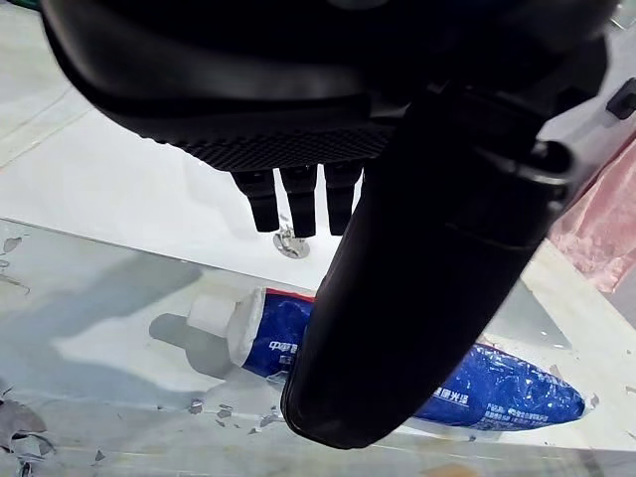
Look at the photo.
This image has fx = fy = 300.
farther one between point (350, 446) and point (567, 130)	Point (567, 130)
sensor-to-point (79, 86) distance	46 mm
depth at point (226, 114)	51 mm
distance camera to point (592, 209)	634 mm
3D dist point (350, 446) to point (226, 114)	72 mm
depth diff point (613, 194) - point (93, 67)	571 mm
